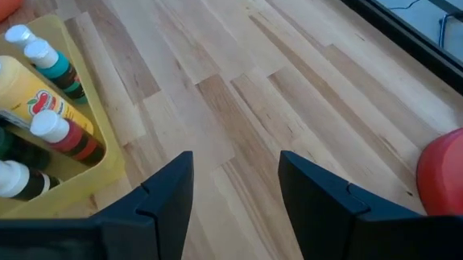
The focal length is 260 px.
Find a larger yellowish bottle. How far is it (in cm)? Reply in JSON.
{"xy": [5, 88], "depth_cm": 22.2}
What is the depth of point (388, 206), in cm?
6.1
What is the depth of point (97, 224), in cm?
3.4
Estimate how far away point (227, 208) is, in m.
0.288
